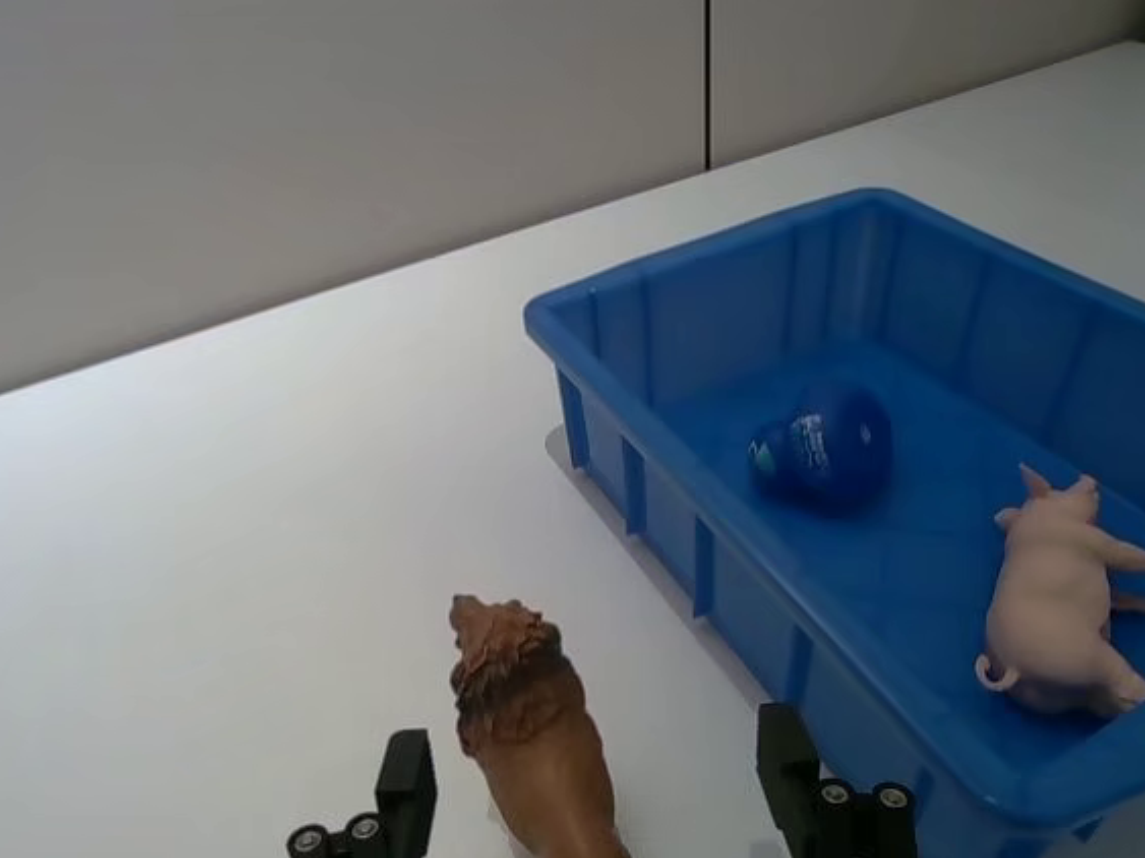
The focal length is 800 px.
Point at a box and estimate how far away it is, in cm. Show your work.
Pixel: (617, 387)
Edge pixels: (732, 649), (1143, 303)
Span in pixels = √((1143 − 732)² + (649 − 303)²) = 537 px
True span ≈ 18.0 cm
Distance = focal length × true span ÷ span in pixels = 800 × 18.0 ÷ 537 = 26.8 cm
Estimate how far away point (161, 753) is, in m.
0.257
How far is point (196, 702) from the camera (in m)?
0.271
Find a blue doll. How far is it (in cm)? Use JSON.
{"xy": [820, 448], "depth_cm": 28.0}
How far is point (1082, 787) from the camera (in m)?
0.152
